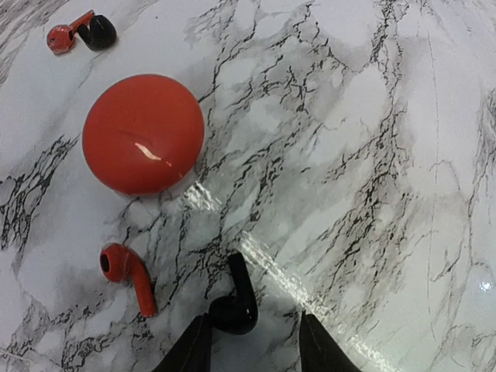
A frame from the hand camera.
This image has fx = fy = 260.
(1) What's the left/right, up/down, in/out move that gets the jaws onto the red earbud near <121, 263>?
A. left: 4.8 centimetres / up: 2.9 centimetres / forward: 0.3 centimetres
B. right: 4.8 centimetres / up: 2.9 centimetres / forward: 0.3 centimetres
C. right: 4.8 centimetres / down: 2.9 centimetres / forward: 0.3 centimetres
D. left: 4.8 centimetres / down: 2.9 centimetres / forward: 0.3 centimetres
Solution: A.
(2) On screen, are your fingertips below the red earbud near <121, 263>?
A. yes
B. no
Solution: A.
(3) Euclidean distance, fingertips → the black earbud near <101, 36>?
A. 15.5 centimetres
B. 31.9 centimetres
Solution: A.
